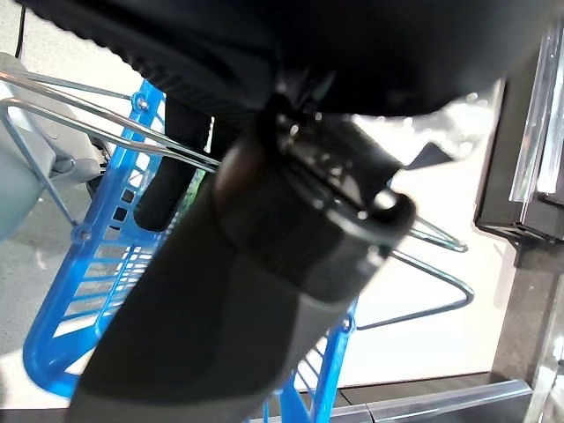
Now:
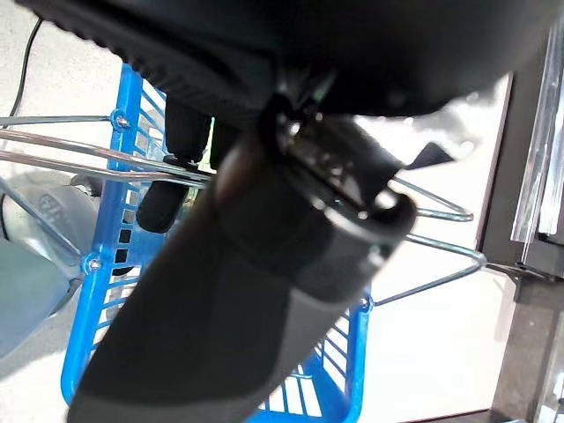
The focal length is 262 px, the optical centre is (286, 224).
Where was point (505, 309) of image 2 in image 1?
[505, 274]
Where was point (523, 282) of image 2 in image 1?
[523, 248]
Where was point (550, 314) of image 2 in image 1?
[550, 277]
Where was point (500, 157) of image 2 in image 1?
[501, 119]
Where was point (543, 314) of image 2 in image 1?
[543, 277]
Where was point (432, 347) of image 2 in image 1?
[430, 308]
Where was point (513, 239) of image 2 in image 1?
[512, 199]
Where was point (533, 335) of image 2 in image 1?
[533, 298]
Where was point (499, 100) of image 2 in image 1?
hidden
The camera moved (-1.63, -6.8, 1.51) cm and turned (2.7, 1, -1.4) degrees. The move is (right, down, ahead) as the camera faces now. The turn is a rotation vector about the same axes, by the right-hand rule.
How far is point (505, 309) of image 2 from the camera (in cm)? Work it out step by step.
In image 1: (505, 274)
Lens distortion: small
With the camera's turn undone = (505, 274) rotated by (-2.7, -1, 1.4) degrees = (498, 291)
Shift in y = 291 − 309 = -18 px
Pixels from centre = 291 − 224 = 67 px
Depth = (focal length × move down − pixels from centre × move ahead) / shift = (262 × (-6.8) − 67 × 1.51) / (-18) = (-1781.6 − 101.17) / (-18) = -1882.77 / (-18) = 104.6 cm
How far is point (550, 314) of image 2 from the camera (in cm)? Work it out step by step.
In image 1: (550, 277)
Lens distortion: small
With the camera's turn undone = (550, 277) rotated by (-2.7, -1, 1.4) degrees = (542, 295)
Shift in y = 295 − 314 = -19 px
Pixels from centre = 295 − 224 = 71 px
Depth = (focal length × move down − pixels from centre × move ahead) / shift = (262 × (-6.8) − 71 × 1.51) / (-19) = (-1781.6 − 107.21) / (-19) = -1888.81 / (-19) = 99.4 cm
